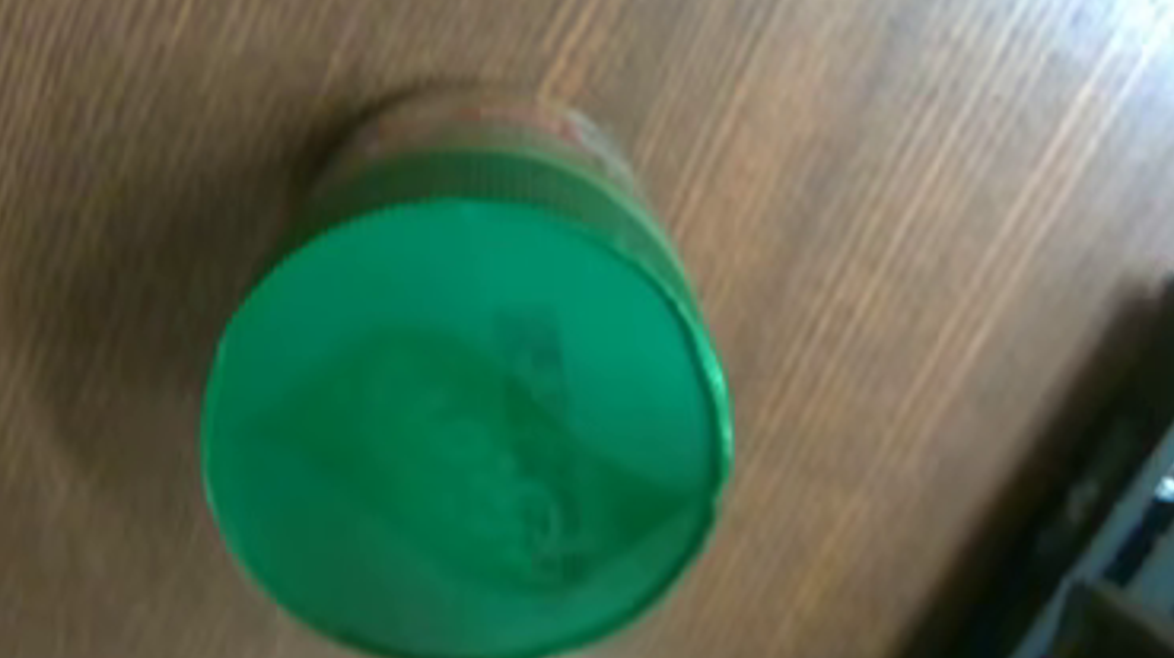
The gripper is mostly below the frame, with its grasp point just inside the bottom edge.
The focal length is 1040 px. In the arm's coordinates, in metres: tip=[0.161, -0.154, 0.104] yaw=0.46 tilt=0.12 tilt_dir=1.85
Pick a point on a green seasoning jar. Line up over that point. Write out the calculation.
Green seasoning jar: at (462, 430)
Where the gripper would land: (517, 460)
Error right in the image ≈ -0.007 m
Error up in the image ≈ 0.004 m
Image right, in the arm's axes = (cos(yaw), sin(yaw)) = (cos(0.46), sin(0.46)) = (0.896, 0.444)
Image up, in the arm's axes = (-sin(yaw), cos(yaw)) = (-0.444, 0.896)
Move = error right × image right + error up × image up = -0.007 × (0.896, 0.444) + 0.004 × (-0.444, 0.896) = (-0.008, 0.000) m
Goal = tip + move = (0.161, -0.154) + (-0.008, 0.000) = (0.153, -0.154) m
Distance to move = √((-0.008)² + 0.000²) = 0.008 m
Already lined up (within 0.02 m)? 0.008 < 0.02, so yes
